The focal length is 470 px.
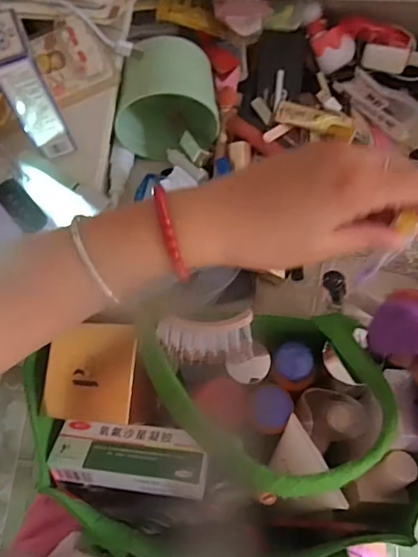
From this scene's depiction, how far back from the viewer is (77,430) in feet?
1.351

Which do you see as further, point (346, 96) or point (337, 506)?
point (346, 96)

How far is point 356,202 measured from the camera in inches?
9.46

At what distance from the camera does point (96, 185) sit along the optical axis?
423mm

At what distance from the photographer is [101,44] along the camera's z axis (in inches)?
17.32

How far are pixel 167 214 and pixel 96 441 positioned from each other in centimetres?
24.6

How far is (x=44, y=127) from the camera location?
0.387 m

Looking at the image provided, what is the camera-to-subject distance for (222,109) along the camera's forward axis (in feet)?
1.631

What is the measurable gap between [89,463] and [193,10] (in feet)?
1.507

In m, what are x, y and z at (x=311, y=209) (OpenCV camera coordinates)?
(0.052, -0.035, 0.242)

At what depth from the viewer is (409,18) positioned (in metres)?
0.557

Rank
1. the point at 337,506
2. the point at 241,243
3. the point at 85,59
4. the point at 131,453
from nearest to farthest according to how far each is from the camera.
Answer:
the point at 241,243, the point at 337,506, the point at 131,453, the point at 85,59

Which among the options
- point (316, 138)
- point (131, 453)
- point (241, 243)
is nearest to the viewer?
point (241, 243)

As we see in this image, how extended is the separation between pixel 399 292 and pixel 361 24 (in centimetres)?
32.6

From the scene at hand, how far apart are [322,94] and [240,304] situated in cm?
24.0

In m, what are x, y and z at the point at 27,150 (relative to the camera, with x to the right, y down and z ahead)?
(-0.162, -0.114, 0.417)

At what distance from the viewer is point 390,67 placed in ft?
1.731

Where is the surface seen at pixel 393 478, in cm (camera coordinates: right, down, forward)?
(14.4, 15.7, 37.7)

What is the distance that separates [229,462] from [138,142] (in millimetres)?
358

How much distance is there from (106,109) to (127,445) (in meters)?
0.301

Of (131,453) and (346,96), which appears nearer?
(131,453)

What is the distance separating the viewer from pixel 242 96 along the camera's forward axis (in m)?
0.515

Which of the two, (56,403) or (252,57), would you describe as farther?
(252,57)
